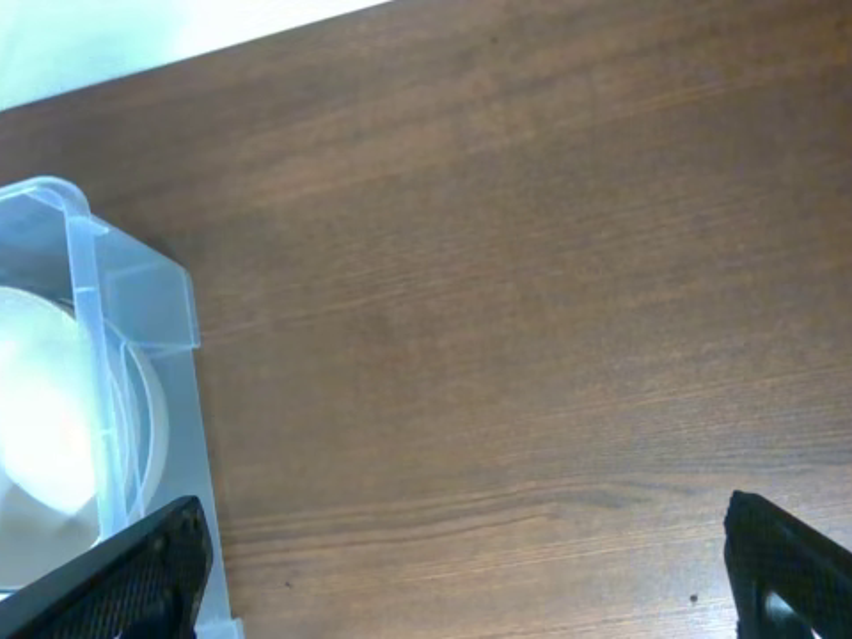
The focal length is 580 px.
The left-right offset of the container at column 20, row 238 with respect to the end effector is 29.1 cm to the left.
The forward distance from the fingertips along the tool axis to the container is 29.3 cm.
